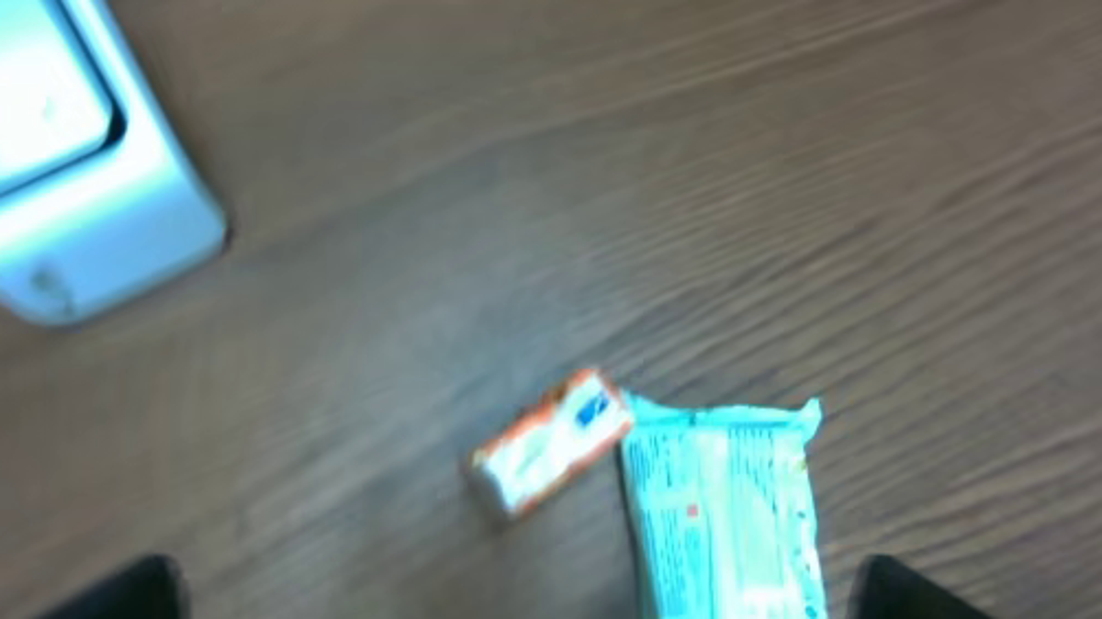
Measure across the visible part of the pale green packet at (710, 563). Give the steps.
Actual span ~ 6.7 cm
Opposite edges: (640, 570), (815, 554)
Span in pixels = sqrt((815 - 640)**2 + (570 - 554)**2) = 176 px
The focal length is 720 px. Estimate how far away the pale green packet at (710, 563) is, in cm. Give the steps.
Distance from the camera = focal length * actual span / span in pixels = 720 * 6.7 / 176 = 27.4 cm
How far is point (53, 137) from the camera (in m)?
0.26
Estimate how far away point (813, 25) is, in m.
0.35
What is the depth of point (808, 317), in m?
0.32
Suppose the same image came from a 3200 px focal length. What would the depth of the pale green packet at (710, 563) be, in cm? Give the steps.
Distance from the camera = focal length * actual span / span in pixels = 3200 * 6.7 / 176 = 121.8 cm
